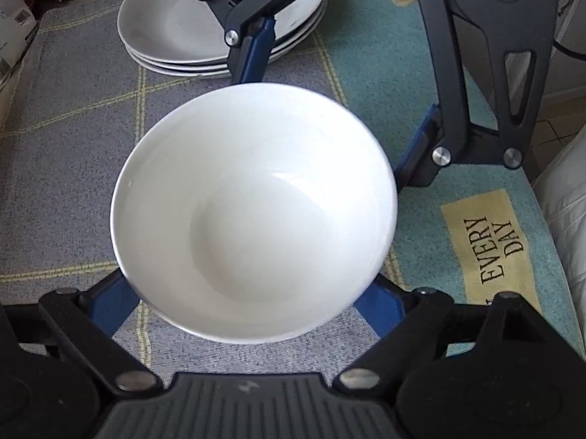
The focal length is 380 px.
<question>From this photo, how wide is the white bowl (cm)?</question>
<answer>10.7 centimetres</answer>
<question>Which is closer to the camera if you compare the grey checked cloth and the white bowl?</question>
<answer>the white bowl</answer>
